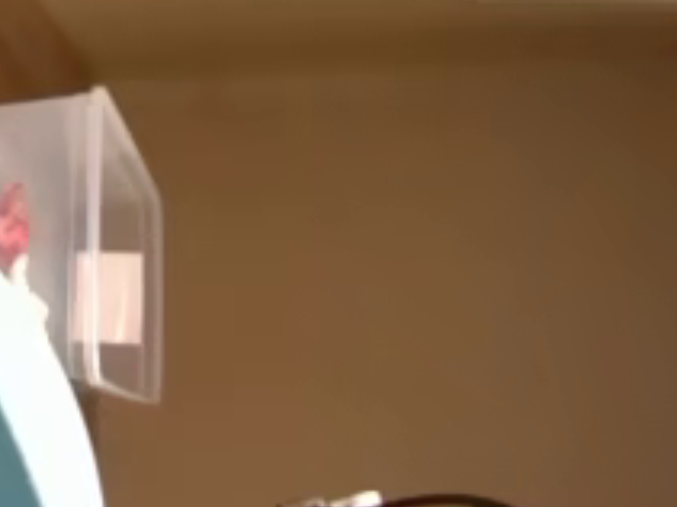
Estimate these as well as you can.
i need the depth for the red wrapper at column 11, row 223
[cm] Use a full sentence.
Looking through the camera, the red wrapper at column 11, row 223 is about 59.3 cm away.
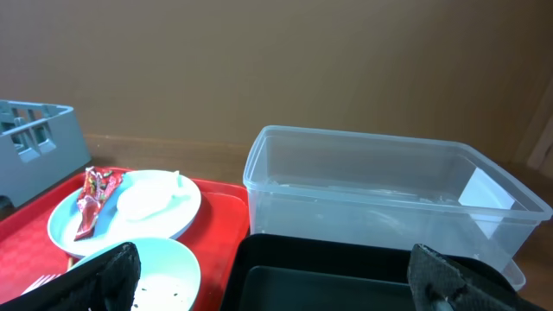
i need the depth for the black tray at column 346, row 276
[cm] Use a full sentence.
Looking through the camera, the black tray at column 346, row 276 is about 31.1 cm away.
